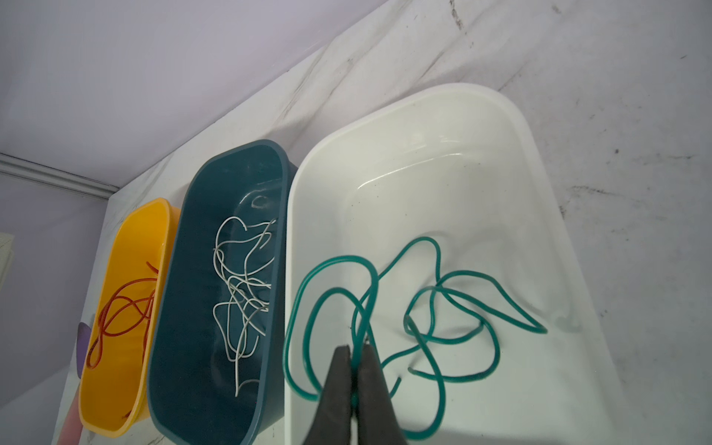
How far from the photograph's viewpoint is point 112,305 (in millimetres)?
352

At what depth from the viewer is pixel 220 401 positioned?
0.821ft

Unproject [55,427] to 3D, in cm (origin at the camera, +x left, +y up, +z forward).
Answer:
(56.9, -38.1, 47.9)

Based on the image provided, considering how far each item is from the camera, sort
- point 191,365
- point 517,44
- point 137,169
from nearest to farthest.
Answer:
point 517,44
point 191,365
point 137,169

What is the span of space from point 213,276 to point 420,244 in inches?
9.73

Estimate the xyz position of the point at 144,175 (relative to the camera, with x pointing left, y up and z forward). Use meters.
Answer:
(0.452, 0.080, 0.545)

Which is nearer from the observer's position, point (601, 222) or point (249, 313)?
point (601, 222)

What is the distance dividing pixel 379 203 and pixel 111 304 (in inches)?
15.96

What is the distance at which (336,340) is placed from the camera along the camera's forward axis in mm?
203

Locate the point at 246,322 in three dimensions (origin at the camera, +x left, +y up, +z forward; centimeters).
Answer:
(11.4, -10.7, 26.8)

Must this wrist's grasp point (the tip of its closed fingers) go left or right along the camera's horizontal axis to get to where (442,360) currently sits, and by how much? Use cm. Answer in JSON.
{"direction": "right", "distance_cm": 6.4}

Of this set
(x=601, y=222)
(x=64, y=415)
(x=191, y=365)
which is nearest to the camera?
(x=601, y=222)

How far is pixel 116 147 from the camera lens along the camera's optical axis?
0.531 meters

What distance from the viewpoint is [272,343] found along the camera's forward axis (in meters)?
0.177

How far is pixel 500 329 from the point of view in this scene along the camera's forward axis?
0.160 m

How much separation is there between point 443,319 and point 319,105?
0.259 metres

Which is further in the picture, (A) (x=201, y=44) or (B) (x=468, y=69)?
(A) (x=201, y=44)

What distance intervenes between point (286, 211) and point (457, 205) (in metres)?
0.134

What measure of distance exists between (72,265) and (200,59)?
579 millimetres

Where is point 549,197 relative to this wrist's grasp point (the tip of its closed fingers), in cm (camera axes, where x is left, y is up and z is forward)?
(-9.2, 5.8, 2.0)

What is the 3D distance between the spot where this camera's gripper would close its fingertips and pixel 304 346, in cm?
9.0

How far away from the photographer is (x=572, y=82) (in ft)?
0.584

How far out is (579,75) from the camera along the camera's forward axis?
6.94 inches

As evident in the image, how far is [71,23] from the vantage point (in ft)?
1.024

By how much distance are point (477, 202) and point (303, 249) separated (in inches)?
5.34

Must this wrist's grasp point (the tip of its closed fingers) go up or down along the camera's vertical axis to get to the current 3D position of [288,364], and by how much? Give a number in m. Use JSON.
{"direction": "down", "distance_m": 0.041}

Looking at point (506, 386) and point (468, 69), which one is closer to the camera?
point (506, 386)
